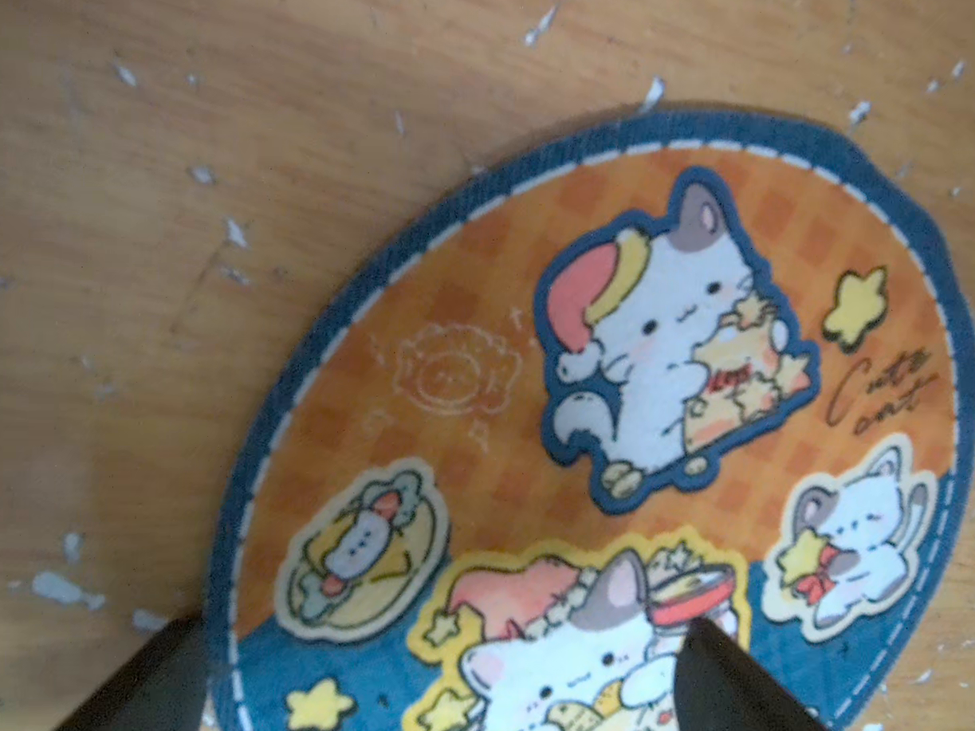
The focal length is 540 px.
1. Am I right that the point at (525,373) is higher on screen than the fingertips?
Yes.
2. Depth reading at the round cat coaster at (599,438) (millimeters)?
102 mm.
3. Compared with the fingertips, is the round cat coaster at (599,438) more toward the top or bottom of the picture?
Top.
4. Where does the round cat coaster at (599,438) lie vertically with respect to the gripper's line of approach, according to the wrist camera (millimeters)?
Up 26 mm.
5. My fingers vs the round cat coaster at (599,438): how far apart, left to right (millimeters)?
Right 35 mm.
